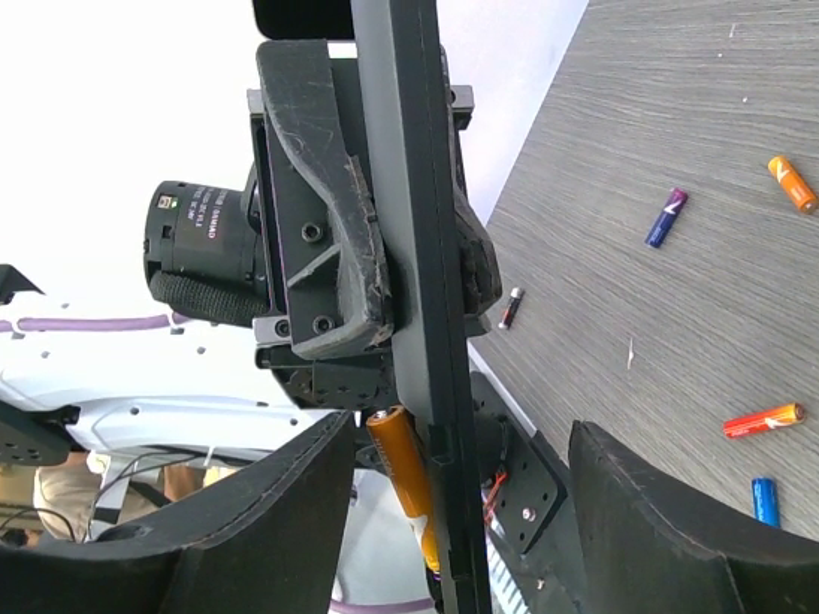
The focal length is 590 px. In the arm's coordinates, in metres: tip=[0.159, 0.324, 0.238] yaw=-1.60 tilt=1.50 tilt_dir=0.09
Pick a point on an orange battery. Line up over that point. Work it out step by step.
Orange battery: at (789, 180)
Spot straight below the gripper: (460, 428)
Error right in the picture ≈ 0.019 m
Error up in the picture ≈ 0.199 m
Picture right, in the arm's axes = (cos(yaw), sin(yaw)) = (cos(-1.60), sin(-1.60)) = (-0.029, -1.000)
Picture up, in the arm's axes = (-sin(yaw), cos(yaw)) = (1.000, -0.029)
Move = error right × picture right + error up × picture up = 0.019 × (-0.029, -1.000) + 0.199 × (1.000, -0.029) = (0.198, -0.025) m
Goal = tip + move = (0.159, 0.324) + (0.198, -0.025) = (0.357, 0.299) m
Distance to move = √(0.198² + (-0.025)²) = 0.200 m
Lined up before the move (within 0.02 m)? 0.200 ≥ 0.02, so no
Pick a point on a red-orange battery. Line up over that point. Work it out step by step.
Red-orange battery: at (789, 414)
Spot straight below the gripper: (460, 428)
Error right in the picture ≈ -0.024 m (measured in the arm's xy plane; from this camera angle, the point appears right of the landing spot)
Error up in the picture ≈ 0.070 m
Picture right, in the arm's axes = (cos(yaw), sin(yaw)) = (cos(-1.60), sin(-1.60)) = (-0.029, -1.000)
Picture up, in the arm's axes = (-sin(yaw), cos(yaw)) = (1.000, -0.029)
Move = error right × picture right + error up × picture up = -0.024 × (-0.029, -1.000) + 0.070 × (1.000, -0.029) = (0.071, 0.022) m
Goal = tip + move = (0.159, 0.324) + (0.071, 0.022) = (0.230, 0.346) m
Distance to move = √(0.071² + 0.022²) = 0.074 m
Lined up before the move (within 0.02 m)? 0.074 ≥ 0.02, so no
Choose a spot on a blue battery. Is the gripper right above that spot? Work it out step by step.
Blue battery: at (676, 200)
Spot straight below the gripper: (460, 428)
Error right in the picture ≈ -0.053 m (measured in the arm's xy plane; from this camera angle, the point appears right of the landing spot)
Error up in the picture ≈ 0.249 m
Picture right, in the arm's axes = (cos(yaw), sin(yaw)) = (cos(-1.60), sin(-1.60)) = (-0.029, -1.000)
Picture up, in the arm's axes = (-sin(yaw), cos(yaw)) = (1.000, -0.029)
Move = error right × picture right + error up × picture up = -0.053 × (-0.029, -1.000) + 0.249 × (1.000, -0.029) = (0.251, 0.046) m
Goal = tip + move = (0.159, 0.324) + (0.251, 0.046) = (0.410, 0.370) m
Distance to move = √(0.251² + 0.046²) = 0.255 m
Lined up (within 0.02 m)? 0.255 ≥ 0.02, so no
